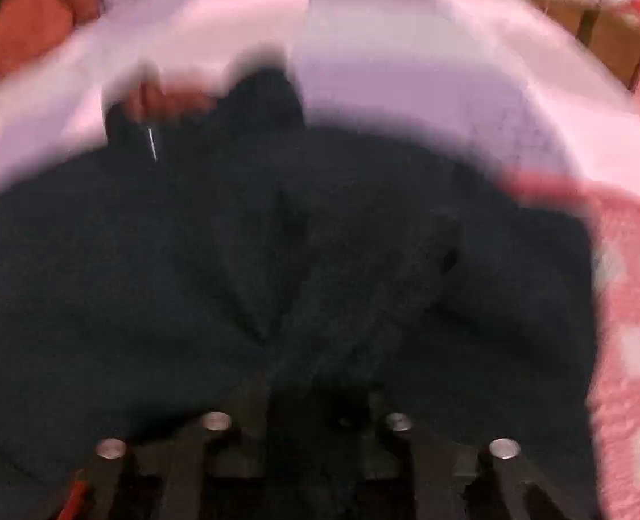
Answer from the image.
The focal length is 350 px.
[request] Looking at this photo, what's the depth of the point at (599, 173)? In cm, please. No need to be exact.
[reply] 29 cm
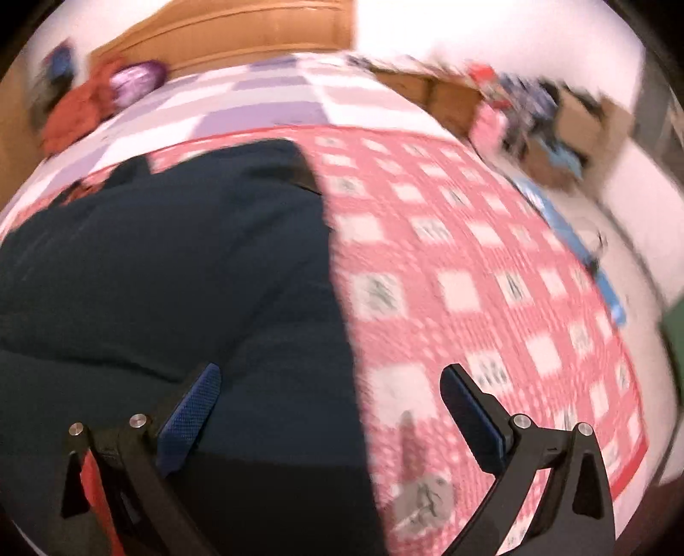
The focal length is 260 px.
[request] Looking at this photo, what's the depth of the point at (493, 129)? In cm, please. No need to be exact.
[reply] 143 cm
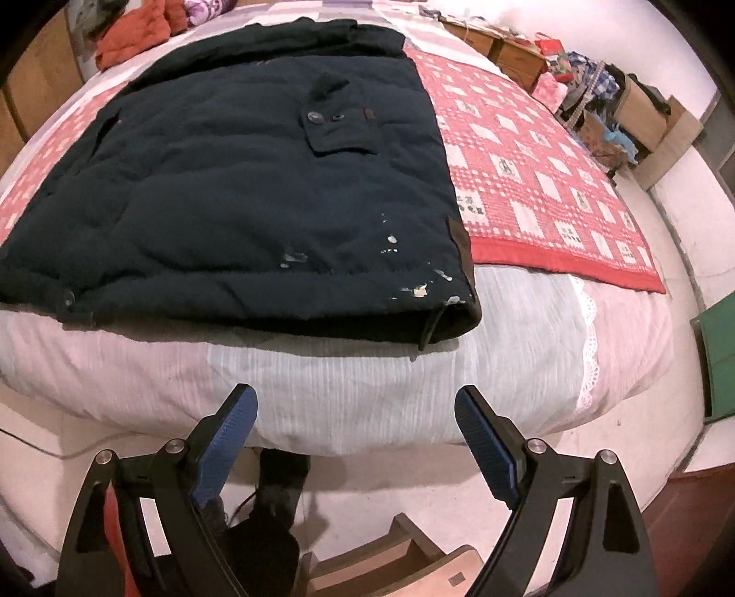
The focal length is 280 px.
[request] Looking at this photo, what's the depth of the point at (130, 286)? In cm, please. No need to be exact.
[reply] 14 cm
